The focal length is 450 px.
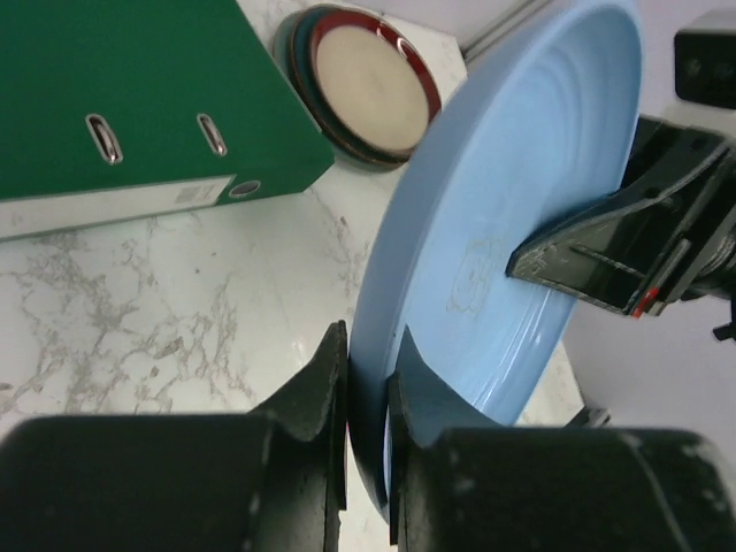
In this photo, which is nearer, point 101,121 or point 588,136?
point 588,136

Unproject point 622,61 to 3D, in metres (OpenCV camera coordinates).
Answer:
(0.095, -0.083, 0.170)

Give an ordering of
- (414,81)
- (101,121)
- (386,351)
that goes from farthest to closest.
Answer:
1. (414,81)
2. (101,121)
3. (386,351)

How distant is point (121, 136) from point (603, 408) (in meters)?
0.87

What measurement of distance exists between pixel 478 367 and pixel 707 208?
141 millimetres

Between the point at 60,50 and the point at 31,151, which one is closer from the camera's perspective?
the point at 31,151

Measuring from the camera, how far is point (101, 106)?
31.5 centimetres

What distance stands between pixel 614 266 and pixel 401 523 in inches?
8.26

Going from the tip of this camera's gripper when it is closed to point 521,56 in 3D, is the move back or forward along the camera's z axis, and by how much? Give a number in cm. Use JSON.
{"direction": "back", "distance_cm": 4.4}

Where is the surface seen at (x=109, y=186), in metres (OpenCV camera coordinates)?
(-0.178, -0.061, 0.300)

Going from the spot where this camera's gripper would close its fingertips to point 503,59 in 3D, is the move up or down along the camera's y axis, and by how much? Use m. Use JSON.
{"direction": "up", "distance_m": 0.072}

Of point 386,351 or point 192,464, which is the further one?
point 386,351

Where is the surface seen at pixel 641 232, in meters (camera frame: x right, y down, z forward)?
(0.141, -0.024, 0.236)

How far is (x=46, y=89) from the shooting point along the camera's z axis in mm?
298

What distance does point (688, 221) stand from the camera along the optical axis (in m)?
0.22

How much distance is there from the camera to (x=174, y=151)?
333 millimetres

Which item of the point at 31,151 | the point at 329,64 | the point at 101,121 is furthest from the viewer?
the point at 329,64

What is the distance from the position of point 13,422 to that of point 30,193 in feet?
0.49

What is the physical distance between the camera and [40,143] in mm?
279

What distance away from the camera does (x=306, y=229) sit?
484mm

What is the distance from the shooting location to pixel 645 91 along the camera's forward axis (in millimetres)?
692

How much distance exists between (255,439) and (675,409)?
2.989 ft

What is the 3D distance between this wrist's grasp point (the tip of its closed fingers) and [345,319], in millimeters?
341

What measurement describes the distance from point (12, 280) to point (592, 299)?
37.4cm

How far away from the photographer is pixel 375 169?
0.55m

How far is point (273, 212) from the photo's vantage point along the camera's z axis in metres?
0.46

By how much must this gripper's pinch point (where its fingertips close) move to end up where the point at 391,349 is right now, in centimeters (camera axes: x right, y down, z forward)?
(0.6, -0.2, -4.6)
